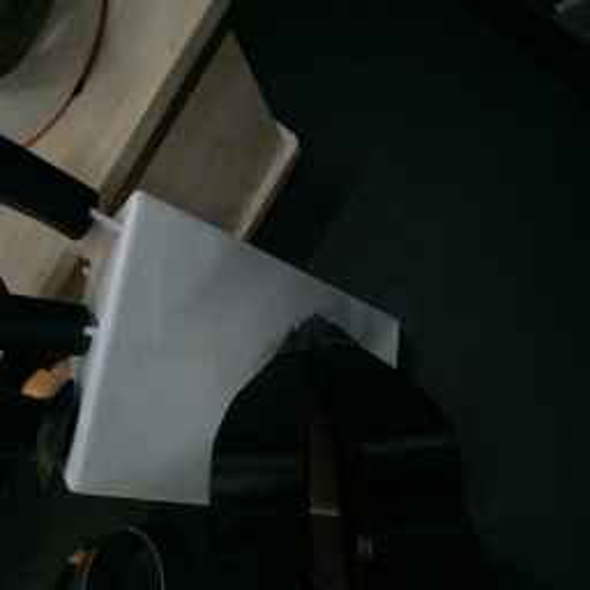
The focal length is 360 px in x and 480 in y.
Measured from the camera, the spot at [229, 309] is 4.8in away.
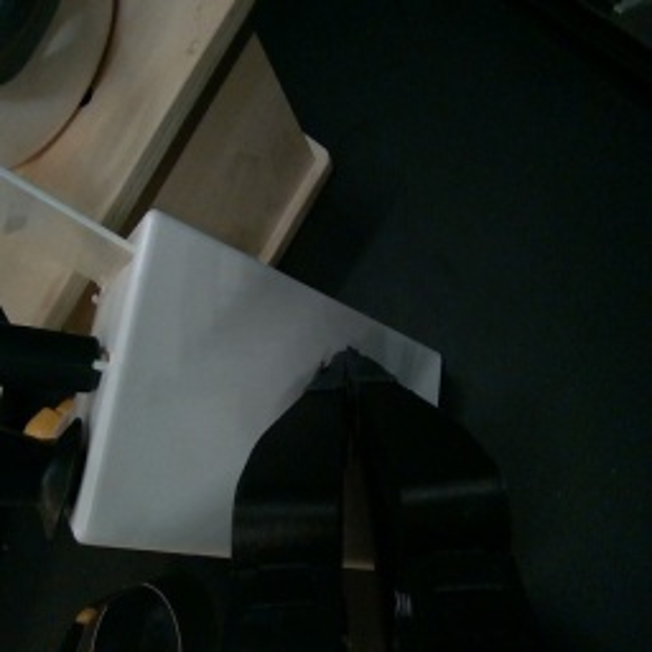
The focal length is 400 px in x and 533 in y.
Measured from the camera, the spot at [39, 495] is 3.9in away.
